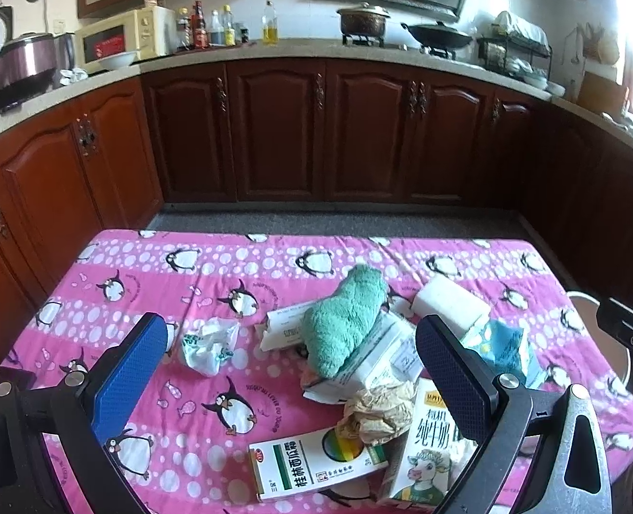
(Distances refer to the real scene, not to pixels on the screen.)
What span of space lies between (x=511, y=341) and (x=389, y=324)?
0.14m

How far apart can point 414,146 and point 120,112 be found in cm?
125.0

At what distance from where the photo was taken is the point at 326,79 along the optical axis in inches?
40.31

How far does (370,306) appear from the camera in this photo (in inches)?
11.48

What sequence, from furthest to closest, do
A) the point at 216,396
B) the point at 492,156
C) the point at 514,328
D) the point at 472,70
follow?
1. the point at 492,156
2. the point at 472,70
3. the point at 514,328
4. the point at 216,396

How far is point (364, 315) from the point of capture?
11.16 inches

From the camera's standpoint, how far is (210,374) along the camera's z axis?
0.848ft

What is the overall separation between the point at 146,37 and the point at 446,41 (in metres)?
1.45

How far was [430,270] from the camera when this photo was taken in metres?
0.41

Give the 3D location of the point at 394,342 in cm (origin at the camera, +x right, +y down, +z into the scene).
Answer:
(7.5, 8.1, 27.0)

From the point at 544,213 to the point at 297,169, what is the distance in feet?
4.36

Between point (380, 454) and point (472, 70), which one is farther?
point (472, 70)

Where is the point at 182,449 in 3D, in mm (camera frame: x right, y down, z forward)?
(-115, 177, 208)

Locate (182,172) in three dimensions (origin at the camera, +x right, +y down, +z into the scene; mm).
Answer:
(-619, -392, 1248)

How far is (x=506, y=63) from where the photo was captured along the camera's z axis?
1.19 metres

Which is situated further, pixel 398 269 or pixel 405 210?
pixel 405 210

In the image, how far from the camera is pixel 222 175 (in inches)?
50.36

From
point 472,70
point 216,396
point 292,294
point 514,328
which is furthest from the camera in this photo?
point 472,70

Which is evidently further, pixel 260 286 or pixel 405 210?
pixel 405 210

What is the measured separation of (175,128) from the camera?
3.635ft

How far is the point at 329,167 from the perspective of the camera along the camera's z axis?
1.29 meters

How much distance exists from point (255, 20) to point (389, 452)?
1.80 meters

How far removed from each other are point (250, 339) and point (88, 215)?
84.0 centimetres
